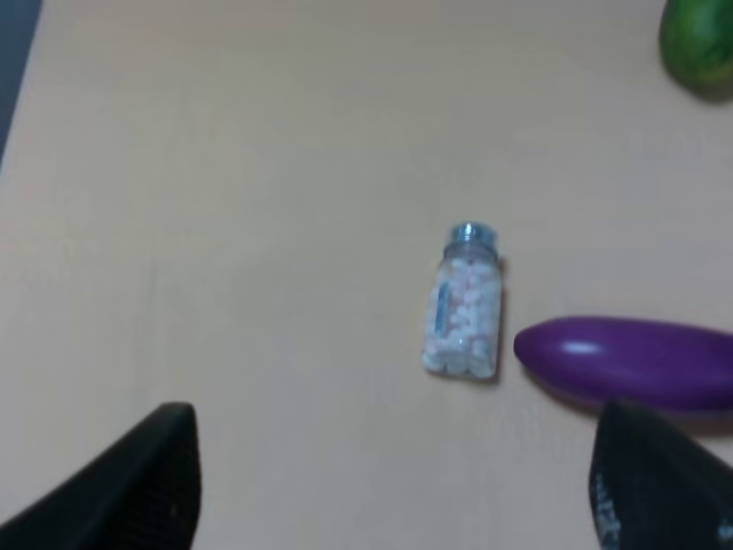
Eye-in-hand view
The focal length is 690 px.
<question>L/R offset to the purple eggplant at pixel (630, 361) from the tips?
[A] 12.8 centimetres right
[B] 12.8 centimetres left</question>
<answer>[A]</answer>
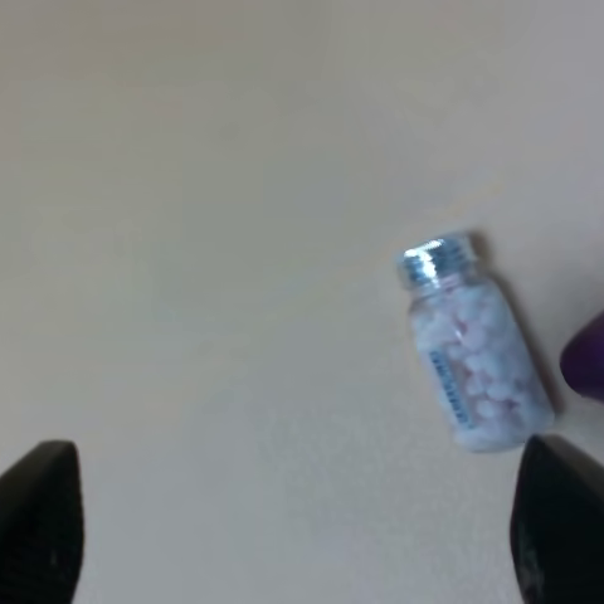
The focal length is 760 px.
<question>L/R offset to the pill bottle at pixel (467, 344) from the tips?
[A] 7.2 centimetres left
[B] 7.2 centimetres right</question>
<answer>[B]</answer>
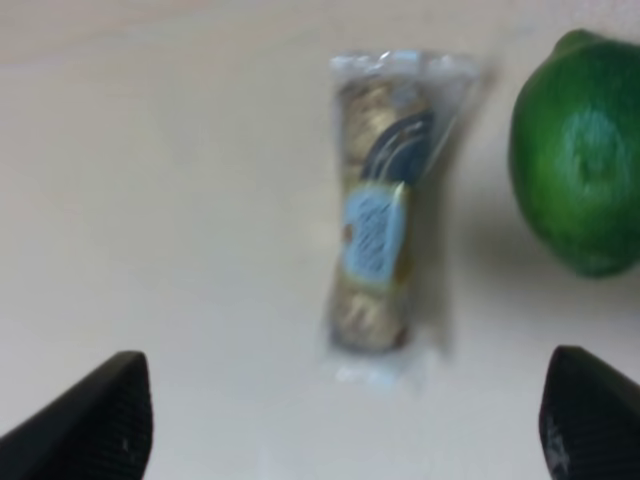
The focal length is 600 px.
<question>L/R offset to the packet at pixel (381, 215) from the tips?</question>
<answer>1.7 centimetres right</answer>
